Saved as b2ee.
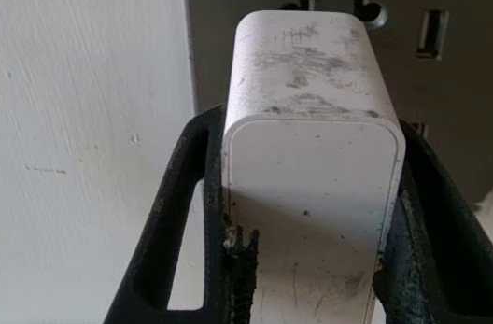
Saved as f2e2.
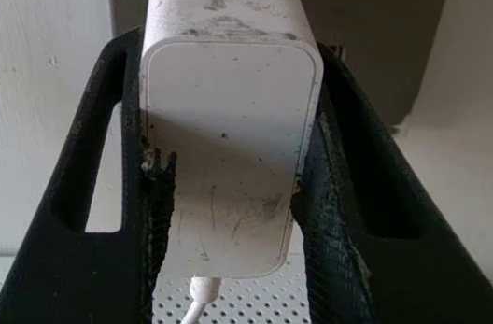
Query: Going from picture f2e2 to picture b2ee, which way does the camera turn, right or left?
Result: left
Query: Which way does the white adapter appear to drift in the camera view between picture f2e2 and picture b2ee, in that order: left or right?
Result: right
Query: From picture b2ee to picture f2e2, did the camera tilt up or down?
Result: down
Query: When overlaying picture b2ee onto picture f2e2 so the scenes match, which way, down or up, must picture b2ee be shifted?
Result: up
